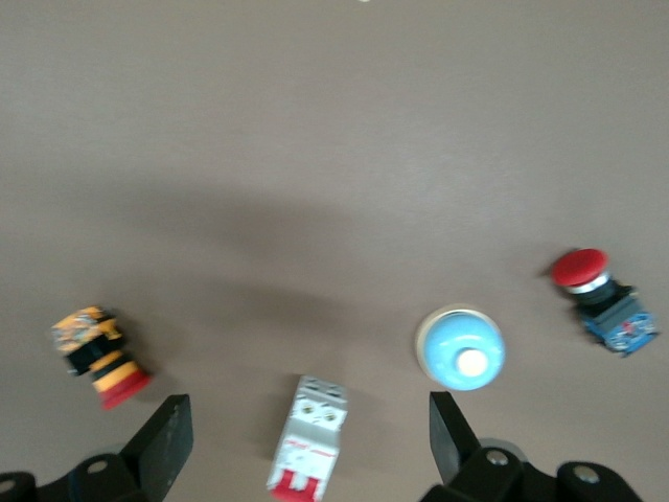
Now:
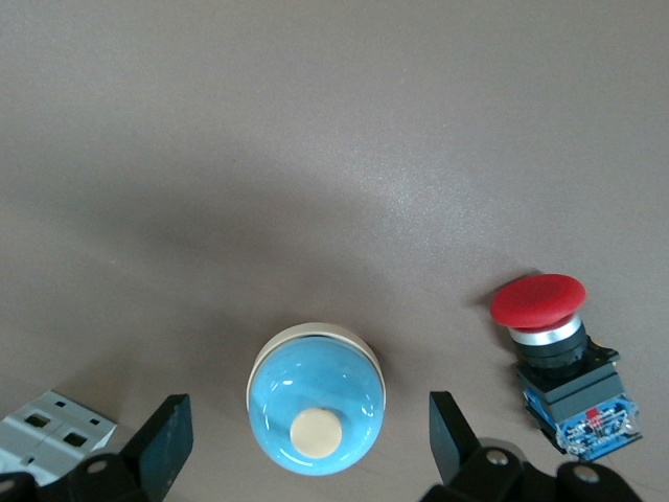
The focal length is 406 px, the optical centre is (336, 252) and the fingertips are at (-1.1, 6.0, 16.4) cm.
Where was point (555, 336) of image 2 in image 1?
[594, 285]
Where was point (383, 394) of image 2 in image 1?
[500, 335]
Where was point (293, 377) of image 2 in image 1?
[446, 338]
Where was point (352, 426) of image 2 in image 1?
[490, 354]
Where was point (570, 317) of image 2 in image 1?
[601, 272]
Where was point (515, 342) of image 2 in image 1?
[570, 293]
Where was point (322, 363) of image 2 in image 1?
[461, 326]
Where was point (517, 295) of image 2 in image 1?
[567, 265]
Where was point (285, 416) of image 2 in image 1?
[450, 358]
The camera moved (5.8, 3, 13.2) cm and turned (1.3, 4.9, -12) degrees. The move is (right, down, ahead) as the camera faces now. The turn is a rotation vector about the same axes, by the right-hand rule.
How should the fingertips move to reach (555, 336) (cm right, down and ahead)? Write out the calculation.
Match in image 1: (594, 285)
Lens distortion: small
Corrected for the turn = (594, 285) rotated by (-1.3, -4.9, 12) degrees = (536, 340)
Disparity in x = 536 - 555 = -19 px
Pixels from centre = 536 - 336 = 200 px
Depth = (focal length * move right - pixels from centre * move ahead) / disparity = (406 * 5.8 - 200 * 13.2) / (-19) = (2354.8 - 2640) / (-19) = -285.2 / (-19) = 15.0 cm
Right of the camera = (x - centre x) * depth / focal length = (555 - 336) * 15.0 / 406 = 8.1 cm
Down from the camera = (y - centre y) * depth / focal length = (336 - 252) * 15.0 / 406 = 3.1 cm
Offset = (right, down, depth) - fingertips = (8.1, 3.1, 15.0) - (-1.1, 6.0, 16.4) = (9.2, -2.9, -1.4) cm
Between the fingers? no
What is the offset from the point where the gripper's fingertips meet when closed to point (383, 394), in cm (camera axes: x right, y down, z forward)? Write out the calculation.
Match in image 1: (500, 335)
Lens distortion: small
Corrected for the turn = (500, 335) rotated by (-1.3, -4.9, 12) degrees = (441, 370)
Disparity in x = 441 - 383 = 58 px
Pixels from centre = 441 - 336 = 105 px
Depth = (focal length * move right - pixels from centre * move ahead) / disparity = (406 * 5.8 - 105 * 13.2) / 58 = (2354.8 - 1386) / 58 = 968.8 / 58 = 16.7 cm
Right of the camera = (x - centre x) * depth / focal length = (383 - 336) * 16.7 / 406 = 1.9 cm
Down from the camera = (y - centre y) * depth / focal length = (394 - 252) * 16.7 / 406 = 5.8 cm
Offset = (right, down, depth) - fingertips = (1.9, 5.8, 16.7) - (-1.1, 6.0, 16.4) = (3.0, -0.2, 0.3) cm
Between the fingers? maybe
